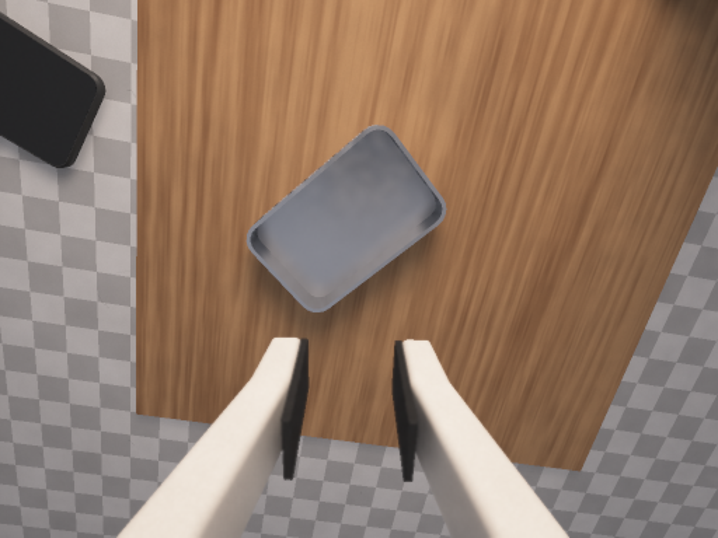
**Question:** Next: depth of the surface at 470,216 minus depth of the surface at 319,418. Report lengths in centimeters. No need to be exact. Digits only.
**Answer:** -6

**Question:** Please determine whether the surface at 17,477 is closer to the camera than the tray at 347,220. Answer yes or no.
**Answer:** no

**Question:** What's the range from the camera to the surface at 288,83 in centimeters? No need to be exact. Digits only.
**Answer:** 27

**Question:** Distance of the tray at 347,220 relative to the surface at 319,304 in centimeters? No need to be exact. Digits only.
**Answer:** 6

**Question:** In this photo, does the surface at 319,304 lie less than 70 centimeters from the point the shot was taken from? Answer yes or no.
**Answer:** yes

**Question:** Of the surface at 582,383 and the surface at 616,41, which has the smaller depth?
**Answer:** surface at 616,41

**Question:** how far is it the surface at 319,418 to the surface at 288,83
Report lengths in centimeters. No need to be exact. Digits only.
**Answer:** 26

